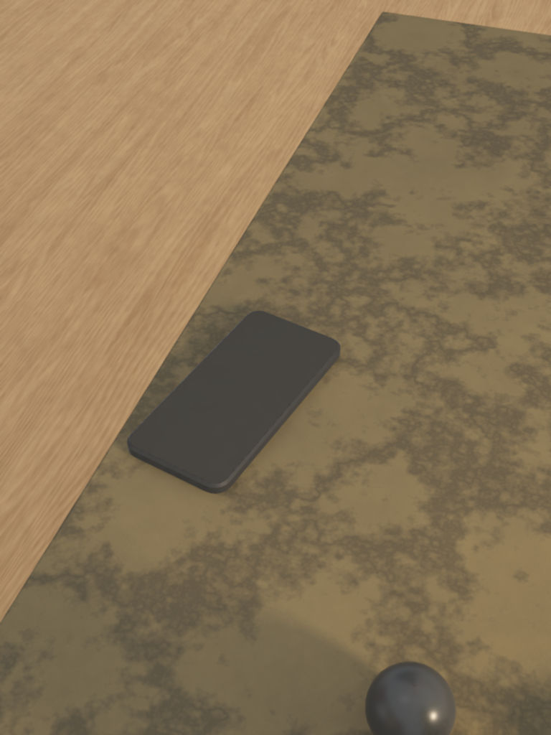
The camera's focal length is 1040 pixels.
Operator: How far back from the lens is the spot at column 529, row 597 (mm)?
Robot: 525 millimeters
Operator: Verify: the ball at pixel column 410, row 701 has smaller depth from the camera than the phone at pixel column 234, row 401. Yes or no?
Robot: yes
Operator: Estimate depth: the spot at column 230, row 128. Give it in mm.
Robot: 2592 millimeters
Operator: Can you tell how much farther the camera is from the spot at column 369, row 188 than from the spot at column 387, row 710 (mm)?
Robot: 349 millimeters
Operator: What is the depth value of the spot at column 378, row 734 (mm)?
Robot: 449 millimeters
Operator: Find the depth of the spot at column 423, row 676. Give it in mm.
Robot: 450 millimeters
